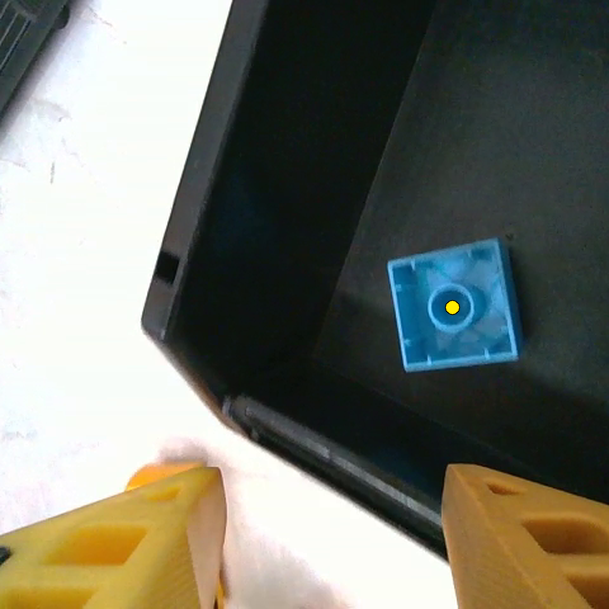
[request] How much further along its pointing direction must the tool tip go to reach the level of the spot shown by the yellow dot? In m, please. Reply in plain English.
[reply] 0.058 m or so.
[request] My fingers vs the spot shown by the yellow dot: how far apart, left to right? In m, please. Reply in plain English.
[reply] Estimate: 0.034 m to the right.
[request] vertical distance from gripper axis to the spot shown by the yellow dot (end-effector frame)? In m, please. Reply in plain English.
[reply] Shift 0.010 m up to line up.
